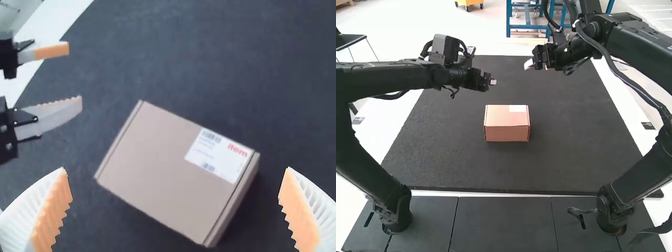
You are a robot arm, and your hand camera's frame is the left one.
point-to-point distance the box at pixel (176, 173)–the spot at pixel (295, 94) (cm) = 24.3
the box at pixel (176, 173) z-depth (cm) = 33.6
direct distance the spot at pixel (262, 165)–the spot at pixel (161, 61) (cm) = 26.1
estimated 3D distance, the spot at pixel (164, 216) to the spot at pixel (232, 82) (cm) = 25.5
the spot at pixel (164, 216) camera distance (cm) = 32.1
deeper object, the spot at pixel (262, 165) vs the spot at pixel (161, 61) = spot at pixel (161, 61)
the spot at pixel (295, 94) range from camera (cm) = 42.8
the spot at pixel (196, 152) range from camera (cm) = 33.8
